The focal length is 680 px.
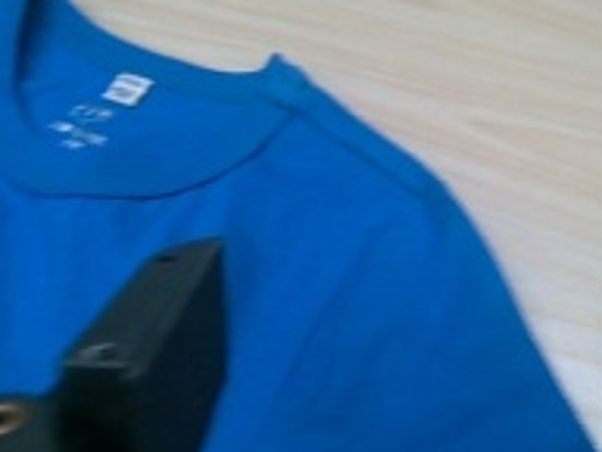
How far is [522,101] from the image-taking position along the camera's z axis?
0.225 m

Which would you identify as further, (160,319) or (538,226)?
(538,226)

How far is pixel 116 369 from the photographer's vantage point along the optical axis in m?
0.068

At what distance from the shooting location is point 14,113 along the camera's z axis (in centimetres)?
24.9

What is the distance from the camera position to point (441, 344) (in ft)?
0.562

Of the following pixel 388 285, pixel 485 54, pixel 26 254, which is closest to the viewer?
pixel 388 285

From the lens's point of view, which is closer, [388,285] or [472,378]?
[472,378]

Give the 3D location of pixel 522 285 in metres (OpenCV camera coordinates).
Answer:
(0.061, 0.016, 0.181)

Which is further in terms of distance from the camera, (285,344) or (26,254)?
(26,254)

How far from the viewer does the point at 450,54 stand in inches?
9.67

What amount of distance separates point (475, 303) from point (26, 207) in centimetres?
14.3

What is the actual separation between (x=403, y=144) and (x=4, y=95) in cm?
14.7

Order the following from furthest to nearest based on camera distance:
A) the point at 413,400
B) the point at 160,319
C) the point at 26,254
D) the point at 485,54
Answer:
the point at 485,54
the point at 26,254
the point at 413,400
the point at 160,319

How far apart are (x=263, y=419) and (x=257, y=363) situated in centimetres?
1.6

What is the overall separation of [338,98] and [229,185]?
5.3 centimetres

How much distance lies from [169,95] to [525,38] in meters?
0.132

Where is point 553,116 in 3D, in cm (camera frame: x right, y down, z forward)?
(8.4, -3.6, 21.9)

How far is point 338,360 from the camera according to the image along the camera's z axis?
6.77 inches

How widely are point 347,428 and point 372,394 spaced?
1.1 cm

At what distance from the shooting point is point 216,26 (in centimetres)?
27.6

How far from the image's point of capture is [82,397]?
0.227 feet

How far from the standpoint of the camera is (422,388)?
165mm

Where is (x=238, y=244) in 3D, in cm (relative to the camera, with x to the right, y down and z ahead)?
(-1.8, 0.6, 20.1)
